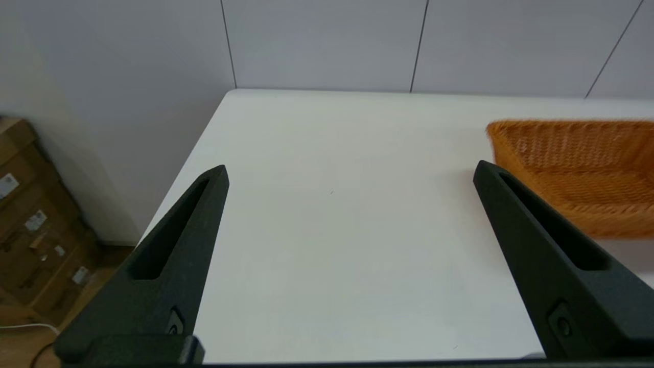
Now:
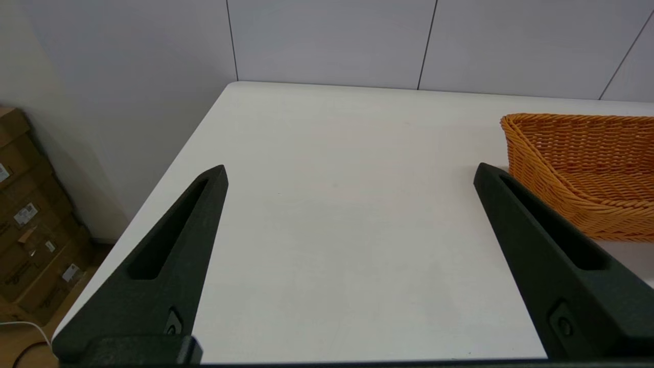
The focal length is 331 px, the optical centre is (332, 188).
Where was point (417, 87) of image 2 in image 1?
[409, 89]
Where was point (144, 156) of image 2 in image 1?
[147, 162]
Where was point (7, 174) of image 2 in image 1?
[16, 183]
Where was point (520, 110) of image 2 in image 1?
[507, 112]
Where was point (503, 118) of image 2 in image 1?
[489, 125]
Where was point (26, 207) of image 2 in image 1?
[36, 214]
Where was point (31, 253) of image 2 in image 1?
[43, 258]
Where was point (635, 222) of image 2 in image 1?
[605, 225]
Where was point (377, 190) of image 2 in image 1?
[372, 196]
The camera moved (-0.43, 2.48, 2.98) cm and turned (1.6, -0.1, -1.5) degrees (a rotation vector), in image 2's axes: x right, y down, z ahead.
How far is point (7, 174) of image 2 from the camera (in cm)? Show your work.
Match in image 1: (16, 183)
Lens distortion: small
Corrected for the turn = (16, 183) rotated by (-1.6, 0.1, 1.5) degrees = (17, 184)
Shift in x = 17 - 7 = 10 px
Pixels from centre = 17 - 332 = -315 px
Depth = (focal length * move right - pixels from centre * move ahead) / shift = (331 * (-0.43) - (-315) * 2.98) / 10 = (-142.33 - (-938.7)) / 10 = 796.37 / 10 = 79.6 cm
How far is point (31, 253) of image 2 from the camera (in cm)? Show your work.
Match in image 1: (43, 258)
Lens distortion: small
Corrected for the turn = (43, 258) rotated by (-1.6, 0.1, 1.5) degrees = (40, 260)
Shift in x = 40 - 31 = 9 px, too small to triangulate
Depth by eye ~ 90.5 cm
